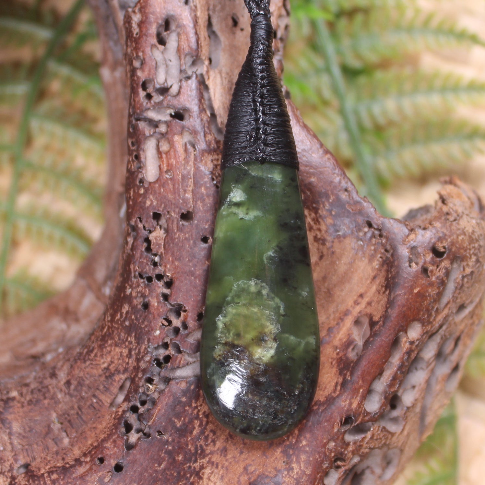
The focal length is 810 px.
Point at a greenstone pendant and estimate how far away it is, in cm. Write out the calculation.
Position in the image: (261, 305)
Endpoints: (258, 438), (261, 164)
Apparent size = sqrt((261 - 258)^2 + (438 - 164)^2) = 274 px
Actual size: about 4.2 cm
Distance = focal length * actual size / apparent size = 810 * 4.2 / 274 = 12.4 cm
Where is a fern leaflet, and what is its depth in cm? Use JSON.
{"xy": [416, 95], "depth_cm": 18.9}
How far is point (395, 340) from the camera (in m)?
0.132
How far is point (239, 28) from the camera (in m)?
0.139
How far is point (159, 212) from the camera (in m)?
0.132
